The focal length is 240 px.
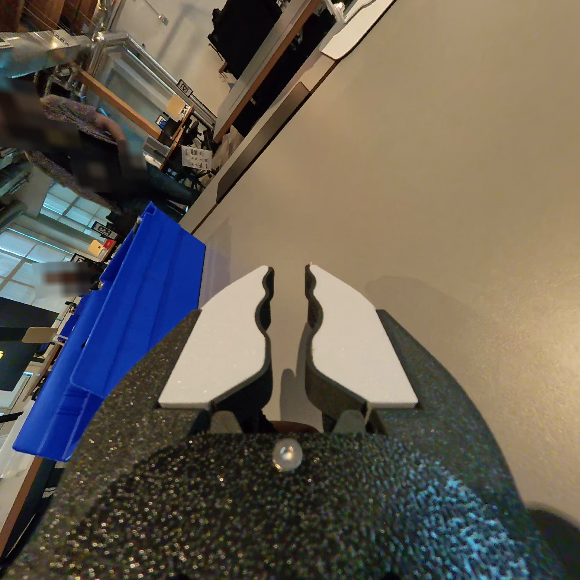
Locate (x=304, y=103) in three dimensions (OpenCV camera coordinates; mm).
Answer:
(23, -305, 397)

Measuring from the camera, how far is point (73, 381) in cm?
18.9

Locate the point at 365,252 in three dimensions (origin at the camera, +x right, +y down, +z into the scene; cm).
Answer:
(5.3, -2.7, 17.1)

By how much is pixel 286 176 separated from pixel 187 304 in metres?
0.21

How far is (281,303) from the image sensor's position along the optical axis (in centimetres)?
21.4

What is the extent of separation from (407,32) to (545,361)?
0.34 meters

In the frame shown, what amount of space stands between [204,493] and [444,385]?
0.07m

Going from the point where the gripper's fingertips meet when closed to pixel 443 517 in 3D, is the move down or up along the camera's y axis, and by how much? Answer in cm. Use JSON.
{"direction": "down", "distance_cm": 4.9}

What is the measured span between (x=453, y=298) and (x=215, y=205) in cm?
48.5

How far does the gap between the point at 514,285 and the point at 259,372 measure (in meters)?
0.11

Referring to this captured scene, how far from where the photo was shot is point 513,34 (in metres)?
0.16

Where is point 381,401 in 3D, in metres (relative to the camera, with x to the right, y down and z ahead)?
(0.024, 0.029, 0.064)

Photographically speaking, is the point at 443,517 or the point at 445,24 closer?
the point at 443,517

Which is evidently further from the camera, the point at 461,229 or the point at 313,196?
the point at 313,196

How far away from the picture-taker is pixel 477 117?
15.2 centimetres

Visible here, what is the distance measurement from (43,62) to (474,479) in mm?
6238

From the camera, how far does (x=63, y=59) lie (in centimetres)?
409.5

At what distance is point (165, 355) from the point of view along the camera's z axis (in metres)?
0.08

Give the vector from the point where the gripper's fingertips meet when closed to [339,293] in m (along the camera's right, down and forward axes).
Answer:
(0.022, 0.011, -0.038)

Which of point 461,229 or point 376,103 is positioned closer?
point 461,229

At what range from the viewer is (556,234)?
10.2cm

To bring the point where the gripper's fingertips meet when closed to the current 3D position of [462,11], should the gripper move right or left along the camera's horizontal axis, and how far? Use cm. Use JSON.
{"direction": "right", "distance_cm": 14.6}

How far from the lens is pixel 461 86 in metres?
0.17

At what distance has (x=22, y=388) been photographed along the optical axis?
4971 millimetres

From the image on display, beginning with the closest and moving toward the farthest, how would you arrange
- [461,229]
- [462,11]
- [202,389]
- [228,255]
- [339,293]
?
[202,389] → [339,293] → [461,229] → [462,11] → [228,255]

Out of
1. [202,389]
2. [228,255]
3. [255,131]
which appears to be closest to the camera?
[202,389]

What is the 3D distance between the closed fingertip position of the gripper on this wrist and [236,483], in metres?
0.11
